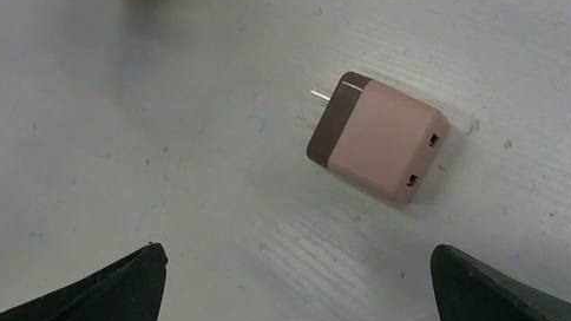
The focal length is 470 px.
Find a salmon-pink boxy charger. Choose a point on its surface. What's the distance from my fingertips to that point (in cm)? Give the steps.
Where the fingertips would meet: pixel (297, 257), depth ≈ 14.9 cm
Salmon-pink boxy charger: pixel (378, 137), depth ≈ 18.1 cm
Ahead = object depth − fingertip depth = 18.1 − 14.9 = 3.2 cm
Right of the fingertips ≈ 3.1 cm
Down from the fingertips ≈ -4.3 cm
Straight-line distance = √(ahead² + right² + down²) = √(3.2² + 3.1² + (-4.3)²) = 6.2 cm
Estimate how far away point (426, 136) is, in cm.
17.5
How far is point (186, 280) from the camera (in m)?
0.255
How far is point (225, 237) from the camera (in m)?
0.245
